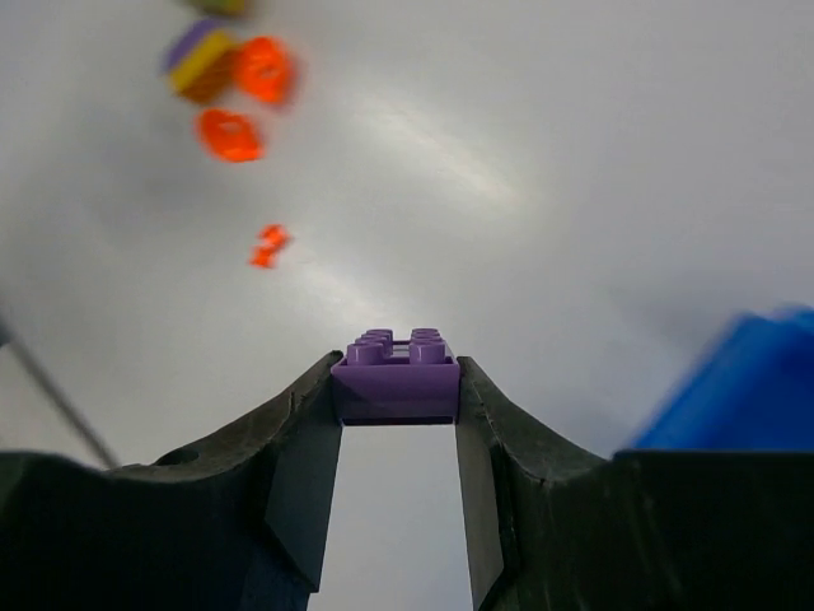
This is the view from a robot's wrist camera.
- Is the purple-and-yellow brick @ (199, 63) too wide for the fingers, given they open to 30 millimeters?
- Yes
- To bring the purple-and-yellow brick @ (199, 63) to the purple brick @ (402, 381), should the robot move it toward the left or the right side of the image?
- Right
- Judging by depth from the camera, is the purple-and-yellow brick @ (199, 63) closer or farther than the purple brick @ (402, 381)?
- Farther
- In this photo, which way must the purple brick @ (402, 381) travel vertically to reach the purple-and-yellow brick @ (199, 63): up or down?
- Up
